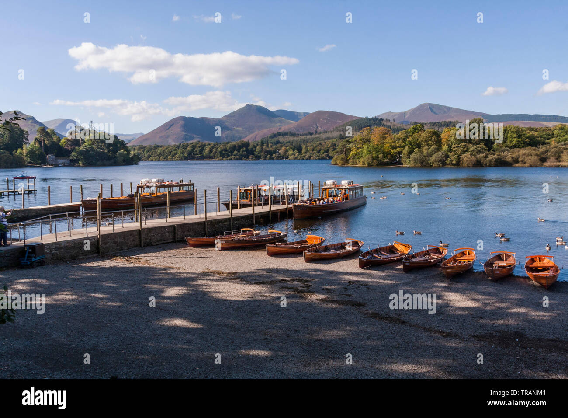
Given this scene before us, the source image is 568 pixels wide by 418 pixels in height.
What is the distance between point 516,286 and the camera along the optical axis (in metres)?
19.7

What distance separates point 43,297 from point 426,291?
52.2 ft

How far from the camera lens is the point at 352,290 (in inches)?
726

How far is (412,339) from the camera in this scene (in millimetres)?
12852

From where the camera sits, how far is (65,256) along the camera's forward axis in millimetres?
22516

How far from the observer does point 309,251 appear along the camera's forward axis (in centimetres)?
2403

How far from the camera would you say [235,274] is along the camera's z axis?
68.0 ft

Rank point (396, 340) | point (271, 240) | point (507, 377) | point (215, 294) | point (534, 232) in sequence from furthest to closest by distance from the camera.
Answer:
point (534, 232) → point (271, 240) → point (215, 294) → point (396, 340) → point (507, 377)

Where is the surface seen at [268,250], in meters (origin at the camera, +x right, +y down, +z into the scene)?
(-0.99, 2.59, 25.55)

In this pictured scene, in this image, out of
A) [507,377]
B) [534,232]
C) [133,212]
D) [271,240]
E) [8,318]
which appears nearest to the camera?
[8,318]

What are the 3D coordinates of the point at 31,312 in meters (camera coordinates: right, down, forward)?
(-8.76, 3.58, 14.27)

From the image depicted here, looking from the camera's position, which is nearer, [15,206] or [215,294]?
[215,294]

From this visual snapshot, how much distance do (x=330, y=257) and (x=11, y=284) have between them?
1580 cm

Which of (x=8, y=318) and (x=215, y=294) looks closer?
(x=8, y=318)

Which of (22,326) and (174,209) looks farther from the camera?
(174,209)

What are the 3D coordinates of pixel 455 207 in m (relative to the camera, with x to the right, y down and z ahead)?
(22.08, -0.14, 53.12)

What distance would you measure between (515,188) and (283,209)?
5201 centimetres

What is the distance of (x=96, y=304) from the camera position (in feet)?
50.3

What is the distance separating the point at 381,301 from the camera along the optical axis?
16.8 m

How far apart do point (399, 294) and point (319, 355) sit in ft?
24.8

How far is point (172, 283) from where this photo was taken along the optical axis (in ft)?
61.8

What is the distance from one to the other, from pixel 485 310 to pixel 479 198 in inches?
2032

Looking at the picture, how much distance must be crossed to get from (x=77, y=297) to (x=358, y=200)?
43.0 m
